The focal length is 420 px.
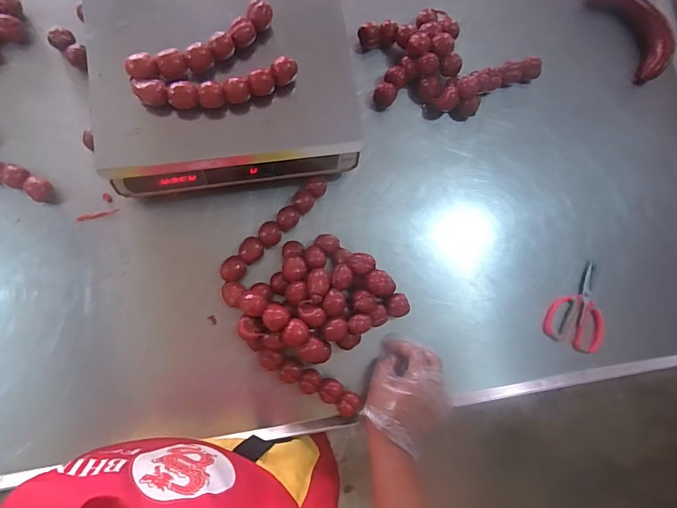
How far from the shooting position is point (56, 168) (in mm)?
605

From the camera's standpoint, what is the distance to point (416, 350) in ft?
1.94

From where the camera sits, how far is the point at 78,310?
581 mm

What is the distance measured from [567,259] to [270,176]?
1.605 feet

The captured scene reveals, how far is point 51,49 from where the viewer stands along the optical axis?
0.63 metres

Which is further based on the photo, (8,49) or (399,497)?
(8,49)

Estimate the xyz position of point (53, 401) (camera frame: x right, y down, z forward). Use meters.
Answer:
(-0.392, 0.202, 0.562)

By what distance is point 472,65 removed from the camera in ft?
2.35

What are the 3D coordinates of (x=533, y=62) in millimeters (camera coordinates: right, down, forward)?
(323, -318, 713)

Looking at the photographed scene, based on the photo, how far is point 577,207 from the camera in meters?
0.69

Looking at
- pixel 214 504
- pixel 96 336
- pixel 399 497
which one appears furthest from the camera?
pixel 96 336

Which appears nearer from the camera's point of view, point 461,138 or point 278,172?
point 278,172

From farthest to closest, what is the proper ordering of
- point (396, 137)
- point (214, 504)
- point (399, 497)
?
point (396, 137), point (399, 497), point (214, 504)

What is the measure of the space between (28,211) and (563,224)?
818 mm

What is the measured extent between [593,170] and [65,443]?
0.88 m

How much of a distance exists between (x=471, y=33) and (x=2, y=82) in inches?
29.86

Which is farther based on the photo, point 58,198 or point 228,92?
point 58,198

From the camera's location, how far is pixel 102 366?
0.58 meters

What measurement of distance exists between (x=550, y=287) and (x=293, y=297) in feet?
1.34

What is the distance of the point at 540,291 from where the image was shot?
26.92 inches

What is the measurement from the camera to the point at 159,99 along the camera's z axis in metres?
0.52

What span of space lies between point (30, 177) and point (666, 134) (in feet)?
3.27

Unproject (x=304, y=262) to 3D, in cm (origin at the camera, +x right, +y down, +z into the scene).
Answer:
(-4.9, 1.2, 59.7)
